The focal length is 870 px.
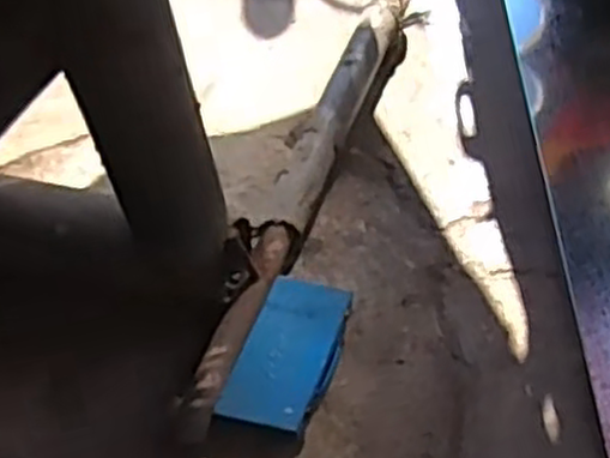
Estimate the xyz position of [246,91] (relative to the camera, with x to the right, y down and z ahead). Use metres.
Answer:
(-0.111, -0.303, 2.027)

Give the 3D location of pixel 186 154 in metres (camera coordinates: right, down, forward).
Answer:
(-0.166, -0.115, 1.435)

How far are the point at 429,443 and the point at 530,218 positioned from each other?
1.779 ft

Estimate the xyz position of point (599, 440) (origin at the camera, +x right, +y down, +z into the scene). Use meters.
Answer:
(0.531, 0.387, 1.496)

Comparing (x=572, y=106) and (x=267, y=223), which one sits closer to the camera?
(x=267, y=223)

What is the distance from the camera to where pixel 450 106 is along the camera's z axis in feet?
6.464

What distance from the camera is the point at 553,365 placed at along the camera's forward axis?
1.593m

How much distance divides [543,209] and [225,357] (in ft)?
2.294

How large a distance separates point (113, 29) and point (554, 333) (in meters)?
0.931

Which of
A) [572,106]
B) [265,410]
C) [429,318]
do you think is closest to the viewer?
[265,410]

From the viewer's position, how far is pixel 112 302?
1625 mm

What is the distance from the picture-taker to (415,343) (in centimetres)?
161.1

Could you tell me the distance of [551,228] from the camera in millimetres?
1744

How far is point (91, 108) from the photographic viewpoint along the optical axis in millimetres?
1359

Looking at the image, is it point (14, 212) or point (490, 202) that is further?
point (490, 202)

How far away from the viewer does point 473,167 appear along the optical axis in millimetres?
1867

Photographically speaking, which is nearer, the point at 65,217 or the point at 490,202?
the point at 65,217

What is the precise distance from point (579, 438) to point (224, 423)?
61.6 cm

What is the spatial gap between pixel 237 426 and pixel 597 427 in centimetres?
63.0

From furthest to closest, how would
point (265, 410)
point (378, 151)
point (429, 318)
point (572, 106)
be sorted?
point (572, 106), point (378, 151), point (429, 318), point (265, 410)

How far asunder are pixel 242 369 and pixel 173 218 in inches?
11.26

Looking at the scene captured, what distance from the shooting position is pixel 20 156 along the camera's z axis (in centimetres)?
200.9

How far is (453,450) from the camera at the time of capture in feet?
4.902
